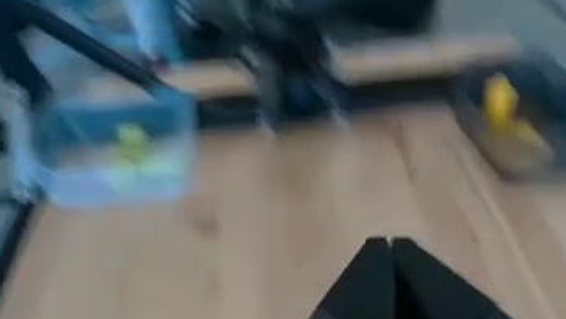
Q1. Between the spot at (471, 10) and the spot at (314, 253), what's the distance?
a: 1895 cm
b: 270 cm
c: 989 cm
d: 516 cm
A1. b

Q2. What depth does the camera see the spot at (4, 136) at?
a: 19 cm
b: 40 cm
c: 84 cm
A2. c

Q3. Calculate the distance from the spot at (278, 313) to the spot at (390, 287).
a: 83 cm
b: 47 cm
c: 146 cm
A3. b

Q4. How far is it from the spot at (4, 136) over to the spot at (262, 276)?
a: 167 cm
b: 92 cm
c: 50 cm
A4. c

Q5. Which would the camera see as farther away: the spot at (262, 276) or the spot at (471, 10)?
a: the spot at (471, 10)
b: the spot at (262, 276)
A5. a

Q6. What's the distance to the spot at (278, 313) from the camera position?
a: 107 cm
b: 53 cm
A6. b

